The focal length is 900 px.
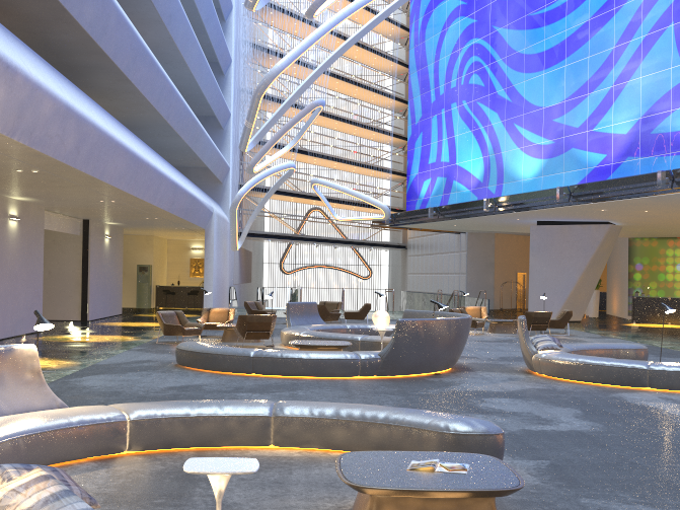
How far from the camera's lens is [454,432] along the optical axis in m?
7.70

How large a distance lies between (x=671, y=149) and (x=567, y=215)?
7900 mm

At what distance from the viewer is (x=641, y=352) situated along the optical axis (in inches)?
711

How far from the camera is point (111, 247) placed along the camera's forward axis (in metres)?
33.4

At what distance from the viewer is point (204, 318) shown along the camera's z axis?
78.1ft

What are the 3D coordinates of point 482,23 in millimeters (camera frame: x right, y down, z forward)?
(6042, -9785, 38474)

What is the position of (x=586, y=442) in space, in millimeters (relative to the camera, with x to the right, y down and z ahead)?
(2530, 1930, 9290)

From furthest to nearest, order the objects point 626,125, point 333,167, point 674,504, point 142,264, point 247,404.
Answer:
point 333,167 > point 142,264 > point 626,125 > point 247,404 > point 674,504

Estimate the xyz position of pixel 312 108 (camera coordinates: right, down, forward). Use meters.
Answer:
(-1.03, -5.45, 33.64)

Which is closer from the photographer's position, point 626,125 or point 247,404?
point 247,404

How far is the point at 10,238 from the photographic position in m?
21.8

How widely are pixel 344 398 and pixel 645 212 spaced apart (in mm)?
22822

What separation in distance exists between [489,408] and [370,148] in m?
49.3

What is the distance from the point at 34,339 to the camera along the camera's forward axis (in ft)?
71.2

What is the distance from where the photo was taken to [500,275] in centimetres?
5070

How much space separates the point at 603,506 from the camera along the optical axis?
6.66 metres

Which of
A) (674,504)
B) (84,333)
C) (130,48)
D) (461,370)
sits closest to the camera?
(674,504)

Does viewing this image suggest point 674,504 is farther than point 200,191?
No

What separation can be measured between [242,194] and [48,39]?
56.1 feet

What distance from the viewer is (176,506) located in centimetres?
633

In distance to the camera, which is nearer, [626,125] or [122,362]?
[122,362]

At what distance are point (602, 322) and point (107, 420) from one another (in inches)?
1237

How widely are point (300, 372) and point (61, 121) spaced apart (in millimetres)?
5414
